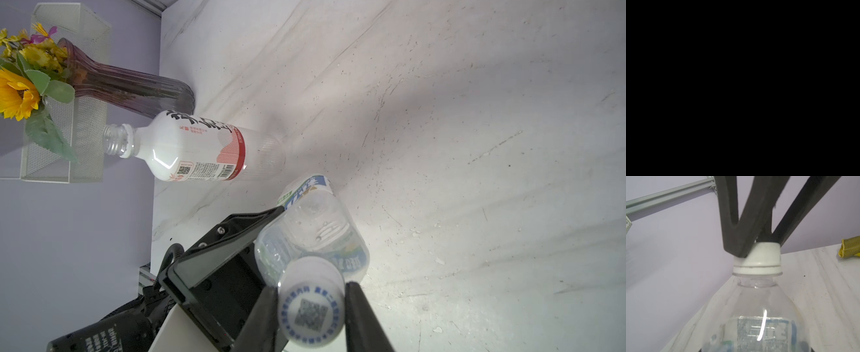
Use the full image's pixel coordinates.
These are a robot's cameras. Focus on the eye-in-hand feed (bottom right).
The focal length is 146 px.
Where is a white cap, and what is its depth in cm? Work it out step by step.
Pixel: (758, 261)
Opposite edges: (734, 260), (780, 258)
Size in the image = √((780 − 734)² + (260 − 258)²) = 46 px
True size ≈ 2.6 cm
Depth = focal length × true size ÷ size in the image = 146 × 2.6 ÷ 46 = 8.3 cm
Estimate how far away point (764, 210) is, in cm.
6.5
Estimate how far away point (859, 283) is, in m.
0.32
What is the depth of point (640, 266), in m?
0.46
